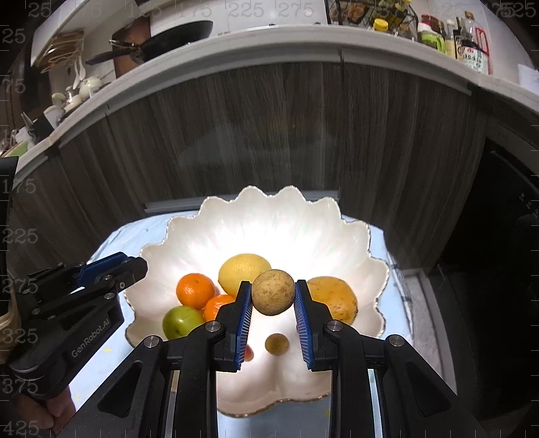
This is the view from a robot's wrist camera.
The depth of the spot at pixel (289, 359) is 17.8 cm.
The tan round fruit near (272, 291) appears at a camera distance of 10.6 cm.
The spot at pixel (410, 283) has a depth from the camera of 71.6 cm.
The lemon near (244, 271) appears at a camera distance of 21.0 cm.
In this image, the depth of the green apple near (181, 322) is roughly 17.4 cm.
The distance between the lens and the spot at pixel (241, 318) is 8.7 cm.
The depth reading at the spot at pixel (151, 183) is 51.3 cm.
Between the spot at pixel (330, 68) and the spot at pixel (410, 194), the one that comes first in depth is the spot at pixel (330, 68).
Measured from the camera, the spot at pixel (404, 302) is 20.3 cm away.
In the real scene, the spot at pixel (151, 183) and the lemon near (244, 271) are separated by 47.3 cm, point to point.
